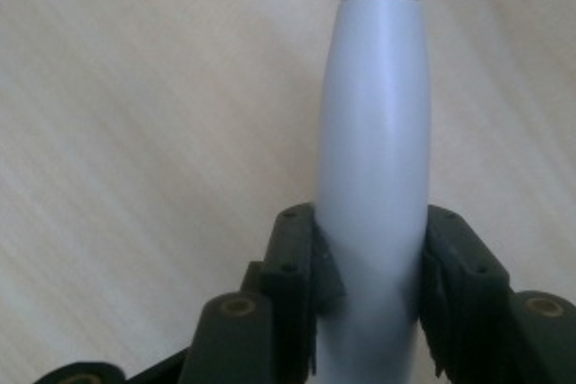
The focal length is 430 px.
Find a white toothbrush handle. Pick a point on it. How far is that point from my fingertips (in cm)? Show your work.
Where the fingertips would meet: pixel (358, 233), depth ≈ 11.2 cm
White toothbrush handle: pixel (371, 170), depth ≈ 8.4 cm
Ahead = object depth − fingertip depth = 8.4 − 11.2 = -2.8 cm
Right of the fingertips ≈ 0.0 cm
Down from the fingertips ≈ -1.4 cm
Total distance = √(ahead² + right² + down²) = √((-2.8)² + 0.0² + (-1.4)²) = 3.1 cm
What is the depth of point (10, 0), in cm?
13.6
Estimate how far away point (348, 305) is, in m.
0.088
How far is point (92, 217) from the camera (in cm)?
14.3
